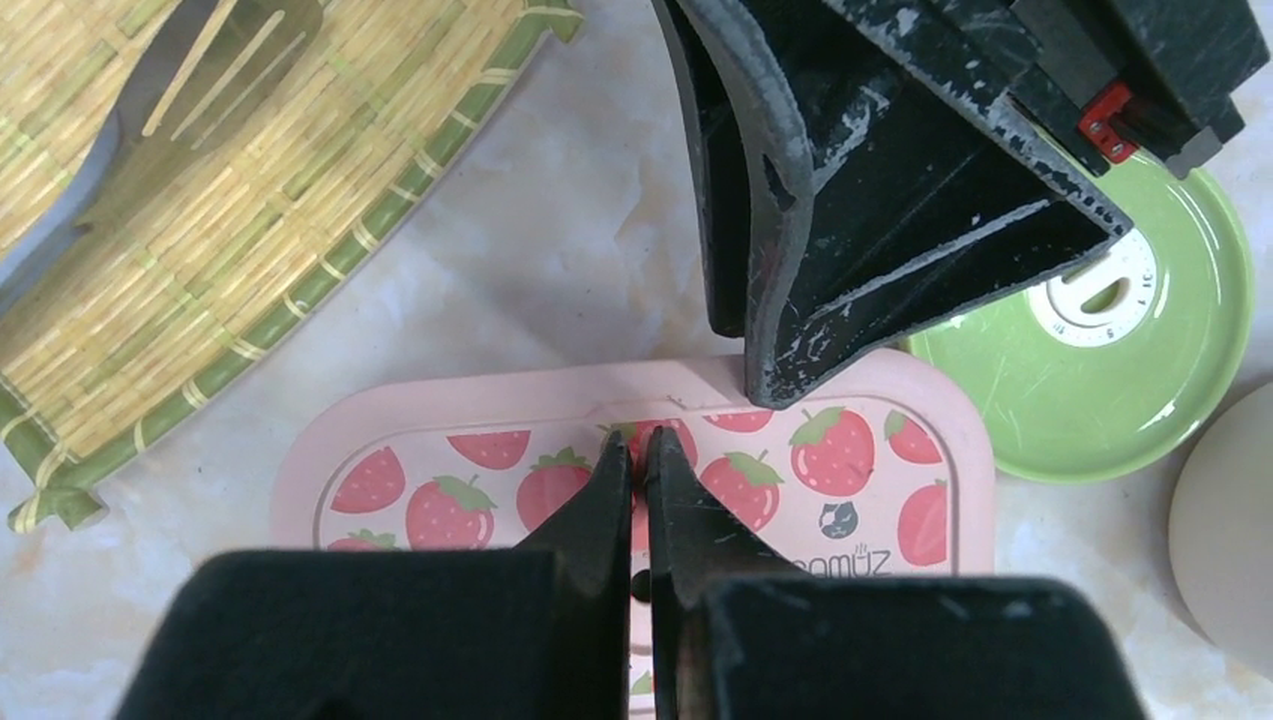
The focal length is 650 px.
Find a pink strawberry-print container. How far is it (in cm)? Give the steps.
Position in the image: (436, 465)
Opposite edges: (284, 463), (993, 463)
Size in pixels = 993 - 284 = 709 px
True size ~ 18.1 cm
Distance = focal length * true size / size in pixels = 650 * 18.1 / 709 = 16.6 cm
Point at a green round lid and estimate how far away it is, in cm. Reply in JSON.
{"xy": [1093, 360], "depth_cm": 21.3}
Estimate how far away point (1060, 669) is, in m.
0.03
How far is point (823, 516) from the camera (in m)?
0.17
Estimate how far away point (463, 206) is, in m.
0.21
